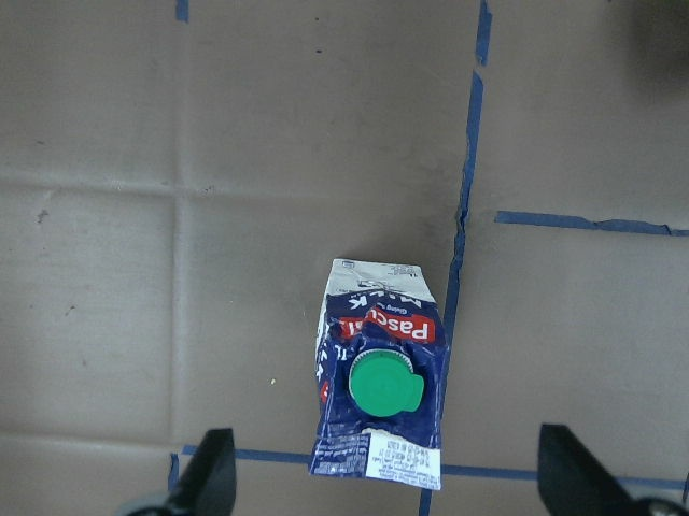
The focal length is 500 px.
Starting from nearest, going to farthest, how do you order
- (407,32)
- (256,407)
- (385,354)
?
(385,354) → (407,32) → (256,407)

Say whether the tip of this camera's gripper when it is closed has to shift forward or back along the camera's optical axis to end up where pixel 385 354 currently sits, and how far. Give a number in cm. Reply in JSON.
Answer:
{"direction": "forward", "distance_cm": 8.5}

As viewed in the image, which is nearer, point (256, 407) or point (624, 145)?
point (624, 145)

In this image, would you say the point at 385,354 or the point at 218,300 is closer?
the point at 385,354

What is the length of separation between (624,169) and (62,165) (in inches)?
18.14

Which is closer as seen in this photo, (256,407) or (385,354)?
(385,354)

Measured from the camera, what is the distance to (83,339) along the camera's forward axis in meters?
0.441

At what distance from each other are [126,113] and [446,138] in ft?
0.847

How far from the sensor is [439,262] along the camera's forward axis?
42.4 centimetres

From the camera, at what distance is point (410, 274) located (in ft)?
1.292

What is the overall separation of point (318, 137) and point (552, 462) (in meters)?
0.320

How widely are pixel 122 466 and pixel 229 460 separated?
1.294 ft

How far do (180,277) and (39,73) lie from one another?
19.6 cm

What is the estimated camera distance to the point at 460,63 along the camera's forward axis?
1.285ft

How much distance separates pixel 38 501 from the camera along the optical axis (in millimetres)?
474

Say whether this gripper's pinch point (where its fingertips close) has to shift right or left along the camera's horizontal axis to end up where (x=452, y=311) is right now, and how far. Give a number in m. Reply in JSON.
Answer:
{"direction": "right", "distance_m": 0.080}

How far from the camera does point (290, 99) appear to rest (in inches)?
15.69

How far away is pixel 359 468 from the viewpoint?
255 mm

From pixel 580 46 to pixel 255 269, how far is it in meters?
0.315

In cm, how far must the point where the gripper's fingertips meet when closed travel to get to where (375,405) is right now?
8.4

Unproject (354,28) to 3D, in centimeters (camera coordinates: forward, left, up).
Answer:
(38.7, -0.7, 18.0)

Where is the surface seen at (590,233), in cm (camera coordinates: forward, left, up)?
(41.8, -20.5, 2.2)

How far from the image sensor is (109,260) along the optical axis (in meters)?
0.426

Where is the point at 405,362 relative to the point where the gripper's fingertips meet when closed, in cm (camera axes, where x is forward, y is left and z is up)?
(8.5, -1.7, 0.7)

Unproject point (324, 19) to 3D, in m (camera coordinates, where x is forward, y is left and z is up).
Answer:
(0.386, 0.016, 0.186)

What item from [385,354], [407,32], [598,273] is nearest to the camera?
[385,354]

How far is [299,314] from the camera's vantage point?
43.4 centimetres
